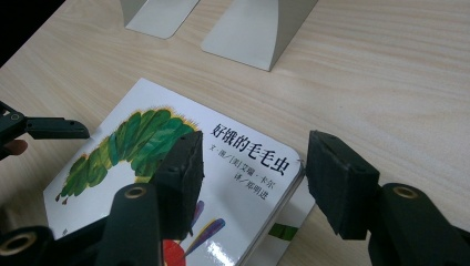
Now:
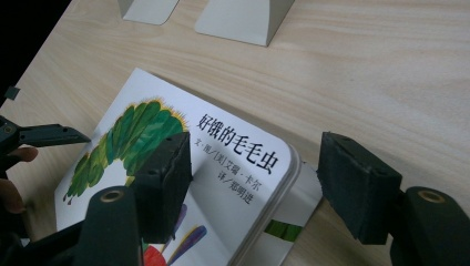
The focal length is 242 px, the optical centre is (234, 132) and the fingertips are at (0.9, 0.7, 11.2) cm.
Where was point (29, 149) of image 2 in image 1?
[20, 143]
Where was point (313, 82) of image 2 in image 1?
[309, 106]
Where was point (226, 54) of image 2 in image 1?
[231, 74]
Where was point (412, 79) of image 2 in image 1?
[387, 111]
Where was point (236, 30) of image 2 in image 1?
[241, 54]
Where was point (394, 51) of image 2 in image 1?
[373, 87]
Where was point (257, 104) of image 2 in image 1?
[260, 120]
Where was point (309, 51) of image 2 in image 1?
[306, 79]
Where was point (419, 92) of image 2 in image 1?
[392, 121]
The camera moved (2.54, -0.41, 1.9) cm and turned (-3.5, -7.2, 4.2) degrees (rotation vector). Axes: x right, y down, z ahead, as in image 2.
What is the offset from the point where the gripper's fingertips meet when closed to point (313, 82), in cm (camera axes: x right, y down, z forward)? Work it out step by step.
In image 1: (309, 106)
Lens distortion: small
With the camera's turn undone = (309, 106) rotated by (3.5, 7.2, -4.2) degrees = (342, 82)
Shift in x = 342 − 313 = 29 px
Pixels from centre = 342 − 234 = 108 px
Depth = (focal length × move right − pixels from centre × move ahead) ÷ shift = (242 × 2.54 − 108 × 1.9) ÷ 29 = (614.68 − 205.2) ÷ 29 = 409.48 ÷ 29 = 14.1 cm
Right of the camera = (x − centre x) × depth ÷ focal length = (313 − 234) × 14.1 ÷ 242 = 4.6 cm
Down from the camera = (y − centre y) × depth ÷ focal length = (82 − 132) × 14.1 ÷ 242 = -2.9 cm
Offset = (right, down, depth) − fingertips = (4.6, -2.9, 14.1) − (0.9, 0.7, 11.2) = (3.7, -3.6, 2.9) cm
Between the fingers? no
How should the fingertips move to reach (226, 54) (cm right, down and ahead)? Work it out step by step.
In image 1: (231, 74)
Lens distortion: small
With the camera's turn undone = (231, 74) rotated by (3.5, 7.2, -4.2) degrees = (257, 57)
Shift in x = 257 − 226 = 31 px
Pixels from centre = 257 − 234 = 23 px
Depth = (focal length × move right − pixels from centre × move ahead) ÷ shift = (242 × 2.54 − 23 × 1.9) ÷ 31 = (614.68 − 43.7) ÷ 31 = 570.98 ÷ 31 = 18.4 cm
Right of the camera = (x − centre x) × depth ÷ focal length = (226 − 234) × 18.4 ÷ 242 = -0.6 cm
Down from the camera = (y − centre y) × depth ÷ focal length = (54 − 132) × 18.4 ÷ 242 = -5.9 cm
Offset = (right, down, depth) − fingertips = (-0.6, -5.9, 18.4) − (0.9, 0.7, 11.2) = (-1.5, -6.6, 7.2) cm
Between the fingers? no
